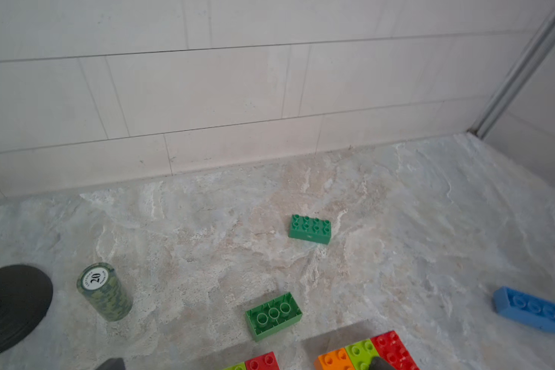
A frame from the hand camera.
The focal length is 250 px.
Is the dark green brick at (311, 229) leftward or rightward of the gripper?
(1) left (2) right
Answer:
2
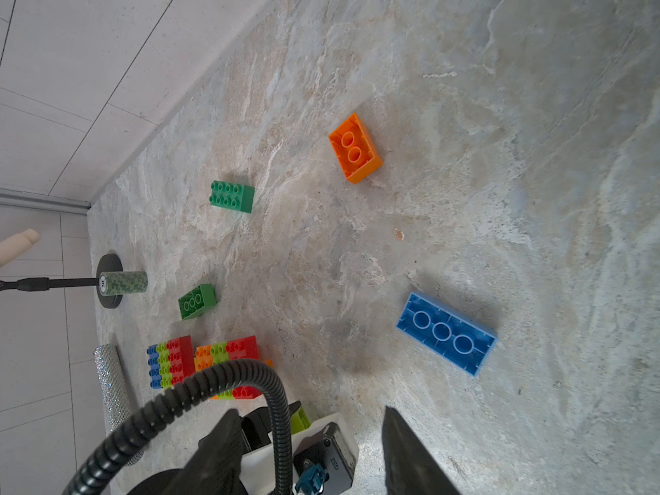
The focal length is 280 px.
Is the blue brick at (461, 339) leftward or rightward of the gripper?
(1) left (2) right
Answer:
2
